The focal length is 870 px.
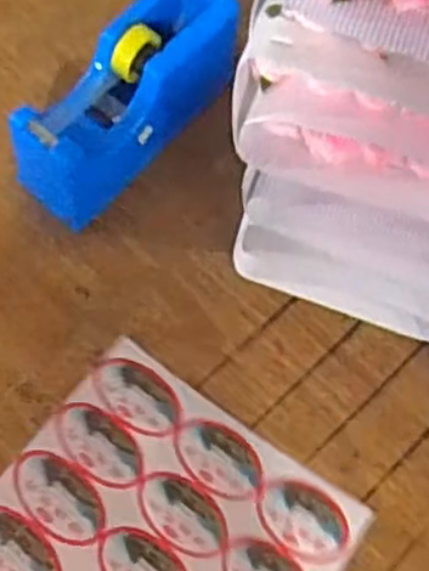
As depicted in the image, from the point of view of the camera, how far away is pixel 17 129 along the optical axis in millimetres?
626

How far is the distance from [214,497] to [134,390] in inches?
3.74

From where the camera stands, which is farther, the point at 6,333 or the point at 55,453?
the point at 6,333

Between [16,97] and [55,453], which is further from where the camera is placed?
[16,97]

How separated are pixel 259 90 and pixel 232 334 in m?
0.199

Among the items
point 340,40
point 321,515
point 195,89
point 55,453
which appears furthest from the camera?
point 195,89

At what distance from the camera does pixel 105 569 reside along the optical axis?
532 millimetres

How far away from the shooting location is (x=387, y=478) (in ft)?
2.089

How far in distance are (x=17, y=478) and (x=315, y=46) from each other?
311 millimetres

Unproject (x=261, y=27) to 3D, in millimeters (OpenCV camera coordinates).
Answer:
(26, -142, 498)

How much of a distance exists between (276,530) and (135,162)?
29.7cm

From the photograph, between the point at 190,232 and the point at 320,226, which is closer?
the point at 320,226

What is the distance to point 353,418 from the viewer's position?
653 mm

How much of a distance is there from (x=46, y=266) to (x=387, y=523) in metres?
0.322

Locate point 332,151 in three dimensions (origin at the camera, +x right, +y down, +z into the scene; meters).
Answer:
(0.073, -0.083, 0.559)

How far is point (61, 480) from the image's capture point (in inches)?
21.58

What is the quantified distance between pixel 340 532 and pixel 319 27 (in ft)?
1.125

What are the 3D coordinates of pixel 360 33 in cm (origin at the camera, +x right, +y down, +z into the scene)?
(8.0, -13.8, 49.6)

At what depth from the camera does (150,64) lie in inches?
25.41

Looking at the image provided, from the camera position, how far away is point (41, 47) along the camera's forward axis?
747 mm

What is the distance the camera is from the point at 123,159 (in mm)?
668

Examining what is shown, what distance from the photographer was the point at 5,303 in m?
0.665

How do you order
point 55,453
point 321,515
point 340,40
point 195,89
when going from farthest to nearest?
1. point 195,89
2. point 321,515
3. point 55,453
4. point 340,40
